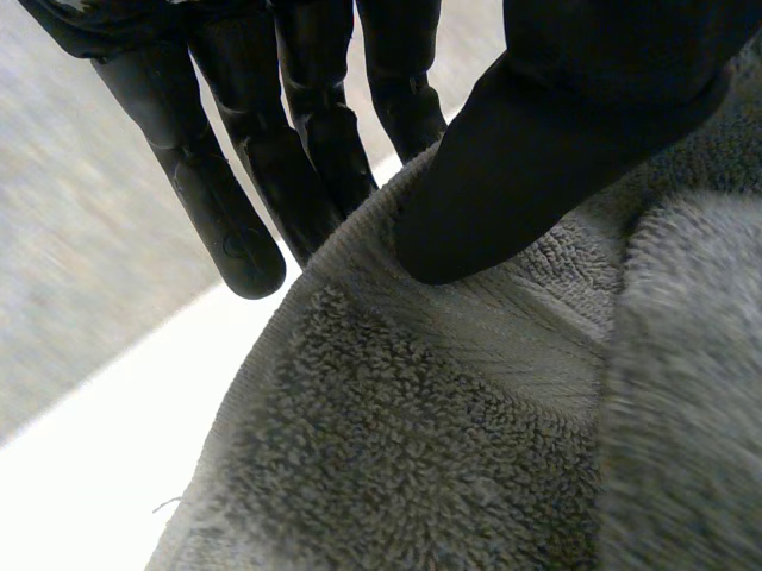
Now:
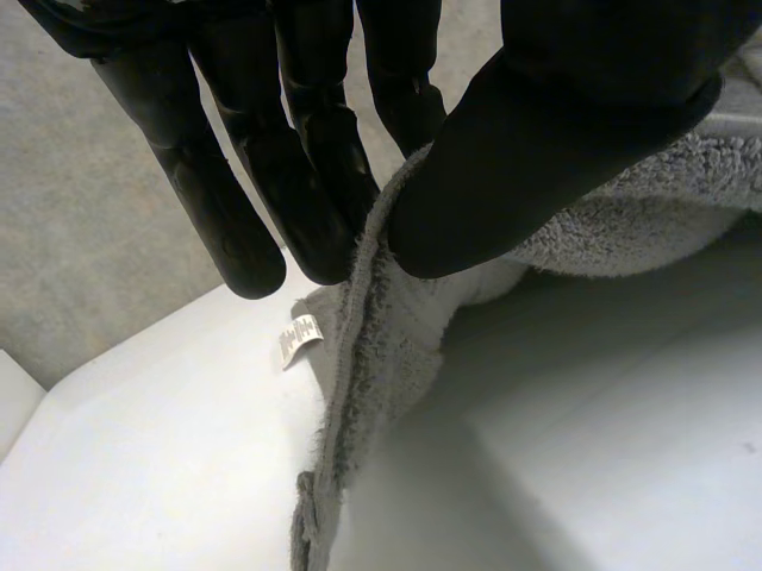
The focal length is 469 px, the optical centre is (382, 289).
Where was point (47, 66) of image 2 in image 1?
out of view
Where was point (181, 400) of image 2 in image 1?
out of view
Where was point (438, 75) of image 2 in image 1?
hidden
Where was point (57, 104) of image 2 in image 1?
out of view
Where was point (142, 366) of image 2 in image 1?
out of view
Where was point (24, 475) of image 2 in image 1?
out of view
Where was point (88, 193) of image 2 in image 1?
out of view
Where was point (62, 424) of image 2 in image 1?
out of view
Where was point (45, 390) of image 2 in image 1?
out of view
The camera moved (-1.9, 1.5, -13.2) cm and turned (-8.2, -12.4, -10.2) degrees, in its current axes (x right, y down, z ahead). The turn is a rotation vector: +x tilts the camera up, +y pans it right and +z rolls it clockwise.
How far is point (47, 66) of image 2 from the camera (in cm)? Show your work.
In image 1: out of view, so can't triangulate
Estimated depth: about 54.8 cm
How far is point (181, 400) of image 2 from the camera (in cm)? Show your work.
In image 1: out of view, so can't triangulate
Estimated depth: about 42.9 cm
